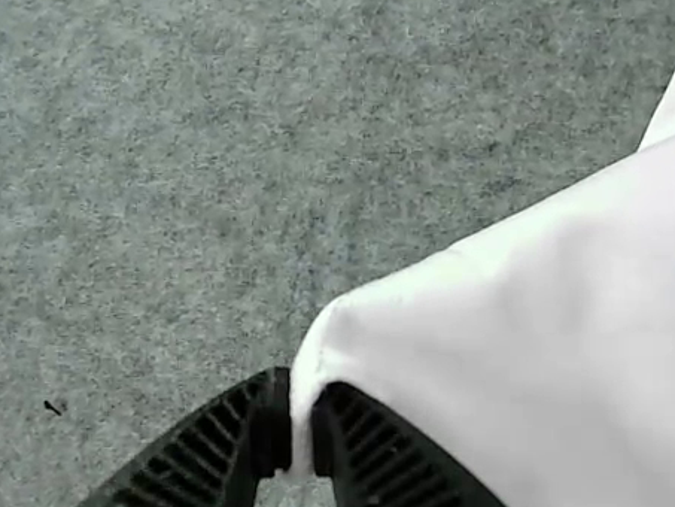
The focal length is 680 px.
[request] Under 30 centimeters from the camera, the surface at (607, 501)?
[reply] Yep.
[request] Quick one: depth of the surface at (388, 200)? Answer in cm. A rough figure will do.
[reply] 22 centimeters.
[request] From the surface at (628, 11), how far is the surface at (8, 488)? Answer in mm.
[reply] 251 millimeters.
